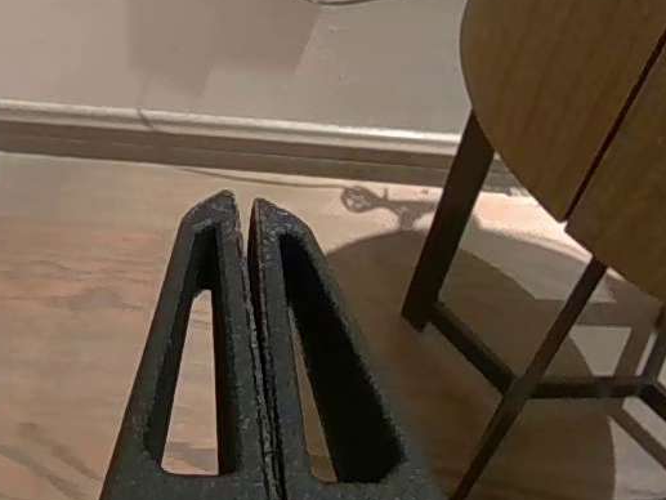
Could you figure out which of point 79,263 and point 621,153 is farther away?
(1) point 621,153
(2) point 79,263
(2) point 79,263
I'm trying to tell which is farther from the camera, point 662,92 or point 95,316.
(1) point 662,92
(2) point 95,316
(2) point 95,316
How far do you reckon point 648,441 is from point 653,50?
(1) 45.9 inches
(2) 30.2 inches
(2) 30.2 inches
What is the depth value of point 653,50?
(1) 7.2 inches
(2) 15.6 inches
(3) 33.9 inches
(2) 15.6 inches
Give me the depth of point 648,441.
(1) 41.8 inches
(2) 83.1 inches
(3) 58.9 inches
(1) 41.8 inches
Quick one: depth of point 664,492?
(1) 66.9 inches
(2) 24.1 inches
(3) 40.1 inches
(3) 40.1 inches
